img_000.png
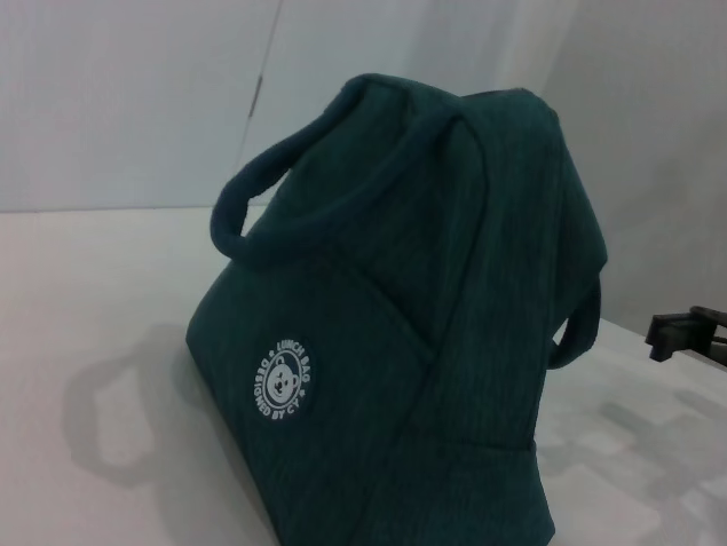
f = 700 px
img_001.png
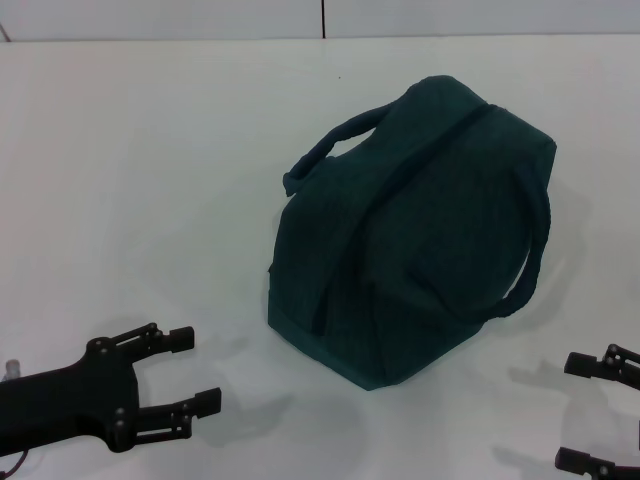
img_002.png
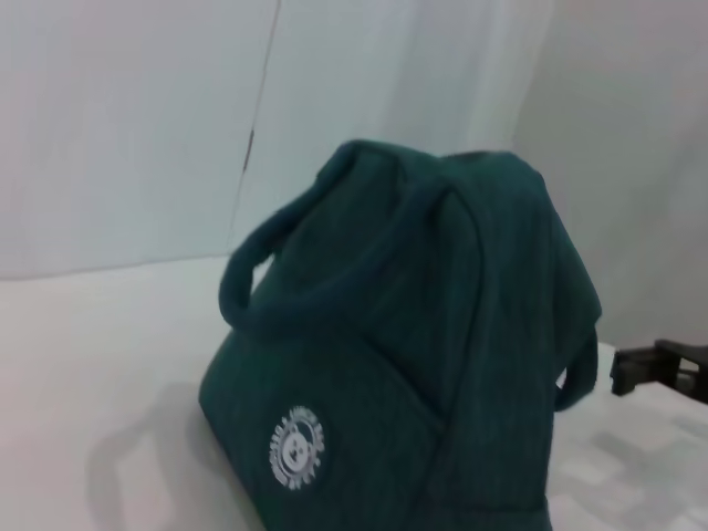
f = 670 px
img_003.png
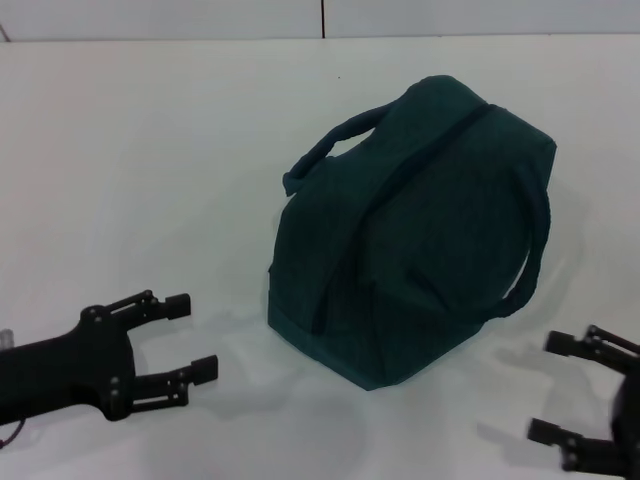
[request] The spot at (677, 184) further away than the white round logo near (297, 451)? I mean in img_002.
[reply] yep
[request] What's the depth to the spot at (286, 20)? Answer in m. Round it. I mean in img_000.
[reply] ~0.70 metres
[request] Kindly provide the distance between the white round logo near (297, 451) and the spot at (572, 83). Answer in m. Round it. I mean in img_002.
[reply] ~1.31 metres
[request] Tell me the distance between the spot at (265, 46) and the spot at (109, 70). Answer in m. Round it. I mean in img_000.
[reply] ~0.18 metres
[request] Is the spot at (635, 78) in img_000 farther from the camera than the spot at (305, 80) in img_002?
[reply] yep
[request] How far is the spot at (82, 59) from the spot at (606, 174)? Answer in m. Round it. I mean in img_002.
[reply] ~1.20 metres
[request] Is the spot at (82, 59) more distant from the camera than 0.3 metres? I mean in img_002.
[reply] yep
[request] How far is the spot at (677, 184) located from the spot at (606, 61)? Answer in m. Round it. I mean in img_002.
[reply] ~0.29 metres
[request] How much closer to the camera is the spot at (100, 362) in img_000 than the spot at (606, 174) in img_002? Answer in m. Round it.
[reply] 1.05 metres
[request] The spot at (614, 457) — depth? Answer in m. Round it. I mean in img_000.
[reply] ~0.51 metres
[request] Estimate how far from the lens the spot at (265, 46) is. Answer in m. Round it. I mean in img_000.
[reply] ~0.69 metres
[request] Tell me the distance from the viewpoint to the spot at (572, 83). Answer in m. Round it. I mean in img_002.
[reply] ~1.43 metres
